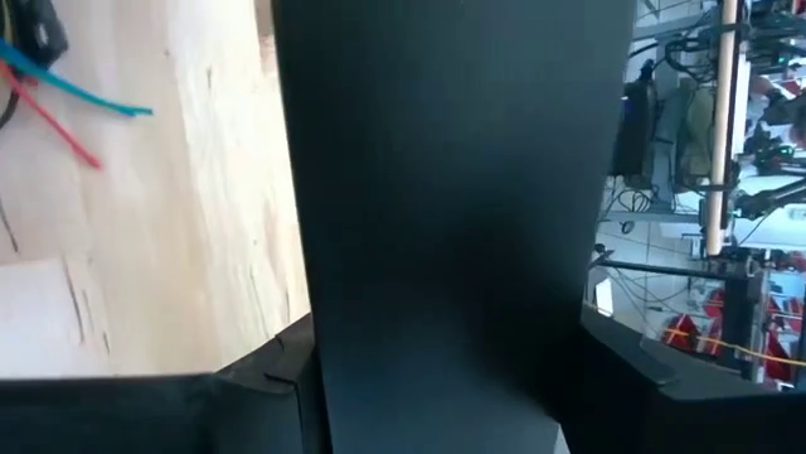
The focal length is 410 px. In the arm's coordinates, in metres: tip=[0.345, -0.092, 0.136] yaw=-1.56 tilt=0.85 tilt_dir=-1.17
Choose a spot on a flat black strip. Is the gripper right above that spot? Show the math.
Flat black strip: at (440, 189)
Spot straight below the gripper: (222, 252)
Gap right in the image ≈ -0.041 m (measured in the arm's xy plane; from this camera angle, the point appears right of the landing spot)
Gap up in the image ≈ 0.027 m
Image right, in the arm's axes = (cos(yaw), sin(yaw)) = (cos(-1.56), sin(-1.56)) = (0.011, -1.000)
Image up, in the arm's axes = (-sin(yaw), cos(yaw)) = (1.000, 0.011)
Move = gap right × image right + gap up × image up = -0.041 × (0.011, -1.000) + 0.027 × (1.000, 0.011) = (0.027, 0.041) m
New position = tip + move = (0.345, -0.092) + (0.027, 0.041) = (0.372, -0.051) m
Distance to move = √(0.027² + 0.041²) = 0.049 m
Lined up (within 0.02 m)? 0.049 ≥ 0.02, so no
